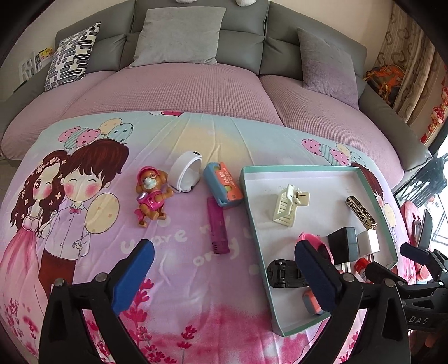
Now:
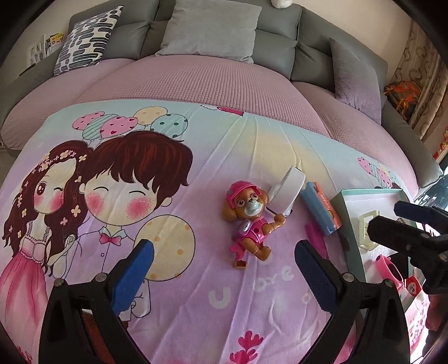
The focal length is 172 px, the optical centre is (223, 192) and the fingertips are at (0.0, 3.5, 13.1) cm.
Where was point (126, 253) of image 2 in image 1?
[82, 218]
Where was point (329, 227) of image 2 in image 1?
[220, 199]
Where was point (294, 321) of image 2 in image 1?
[182, 277]
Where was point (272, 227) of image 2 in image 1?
[161, 197]
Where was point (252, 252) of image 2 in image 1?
[145, 213]
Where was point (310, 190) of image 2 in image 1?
[208, 168]
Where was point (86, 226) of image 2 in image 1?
[63, 204]
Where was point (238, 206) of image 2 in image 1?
[142, 183]
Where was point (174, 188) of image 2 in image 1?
[112, 176]
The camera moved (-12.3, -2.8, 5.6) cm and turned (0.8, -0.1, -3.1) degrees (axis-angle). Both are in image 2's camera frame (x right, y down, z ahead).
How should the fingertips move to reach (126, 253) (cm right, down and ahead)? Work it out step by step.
Match in image 1: (82, 218)
Lens distortion: too large to triangulate
Depth by eye ≈ 13.6 cm
Right of the camera ≈ -9.1 cm
Down from the camera ≈ 5.7 cm
From the fingertips = (right, down, depth) − fingertips = (-9.1, 5.7, 13.6) − (0.0, 3.5, 13.1) = (-9.1, 2.2, 0.5) cm
Between the fingers? no
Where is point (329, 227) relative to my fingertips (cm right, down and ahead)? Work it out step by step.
Match in image 1: (220, 199)
Lens distortion: too large to triangulate
Depth by eye ≈ 16.6 cm
Right of the camera ≈ 12.0 cm
Down from the camera ≈ 4.0 cm
From the fingertips = (right, down, depth) − fingertips = (12.0, 4.0, 16.6) − (0.0, 3.5, 13.1) = (12.0, 0.5, 3.5) cm
Between the fingers? no
